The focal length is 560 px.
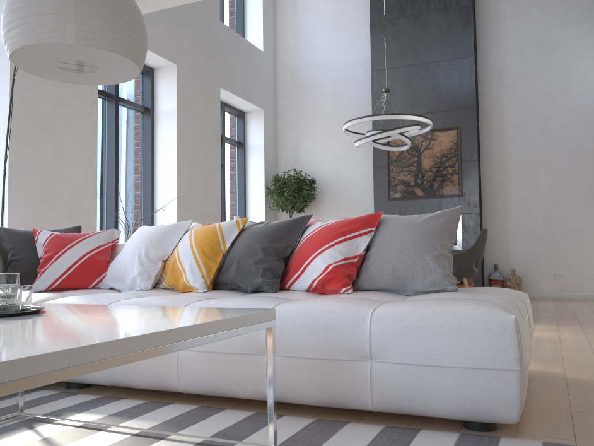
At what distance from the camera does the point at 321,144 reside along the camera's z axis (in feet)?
29.6

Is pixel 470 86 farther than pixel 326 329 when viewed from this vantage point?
Yes

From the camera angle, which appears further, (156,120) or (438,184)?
(438,184)

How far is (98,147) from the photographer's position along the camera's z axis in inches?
247

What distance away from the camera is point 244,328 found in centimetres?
154

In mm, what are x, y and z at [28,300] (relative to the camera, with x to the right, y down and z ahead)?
(-815, 235, 1706)

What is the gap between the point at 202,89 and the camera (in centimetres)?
737

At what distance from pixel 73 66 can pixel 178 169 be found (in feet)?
13.4

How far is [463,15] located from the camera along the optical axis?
7.88m

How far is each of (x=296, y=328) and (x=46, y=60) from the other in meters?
1.56

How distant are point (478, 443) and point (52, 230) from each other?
298cm

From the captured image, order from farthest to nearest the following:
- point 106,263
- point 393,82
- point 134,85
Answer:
point 393,82
point 134,85
point 106,263

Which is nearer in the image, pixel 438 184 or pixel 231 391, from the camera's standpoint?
pixel 231 391

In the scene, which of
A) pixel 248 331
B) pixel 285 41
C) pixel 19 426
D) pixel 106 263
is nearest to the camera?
pixel 248 331

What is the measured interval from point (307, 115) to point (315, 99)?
0.28 metres

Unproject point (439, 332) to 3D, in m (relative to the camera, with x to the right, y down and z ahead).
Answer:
(0.48, 0.37, 1.88)

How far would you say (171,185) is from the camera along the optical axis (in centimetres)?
681

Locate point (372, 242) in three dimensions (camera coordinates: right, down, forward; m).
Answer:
(0.38, 0.10, 2.78)

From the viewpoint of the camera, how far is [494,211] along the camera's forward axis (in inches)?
310

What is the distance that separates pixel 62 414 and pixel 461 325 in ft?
5.06

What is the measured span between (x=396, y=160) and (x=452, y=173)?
0.82m

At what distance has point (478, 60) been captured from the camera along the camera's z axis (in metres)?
8.08

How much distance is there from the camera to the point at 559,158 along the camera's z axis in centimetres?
757
